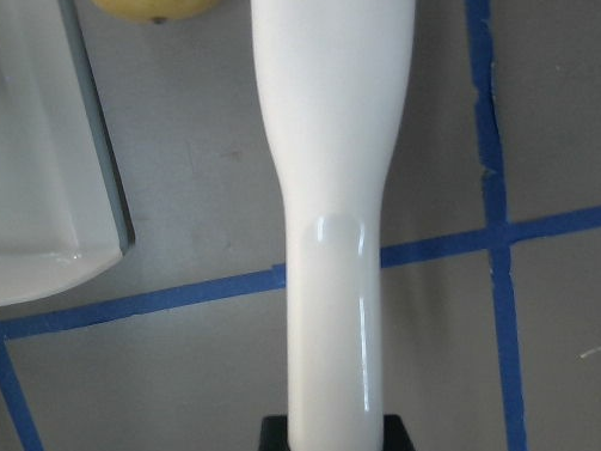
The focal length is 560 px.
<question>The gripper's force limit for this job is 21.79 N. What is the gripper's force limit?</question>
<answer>The gripper's force limit is 21.79 N.</answer>
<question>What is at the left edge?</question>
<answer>It is part of a pale, shallow tray or dish with a raised rim.</answer>
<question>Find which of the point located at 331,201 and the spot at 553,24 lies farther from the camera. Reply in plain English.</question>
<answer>The spot at 553,24.</answer>
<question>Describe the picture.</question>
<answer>A long, smooth white object, like a handle, extends up from the gripper at the bottom over a grey surface marked with blue tape lines, with part of a pale tray at the left and a yellow object at the top.</answer>
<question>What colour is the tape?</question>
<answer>The tape is blue.</answer>
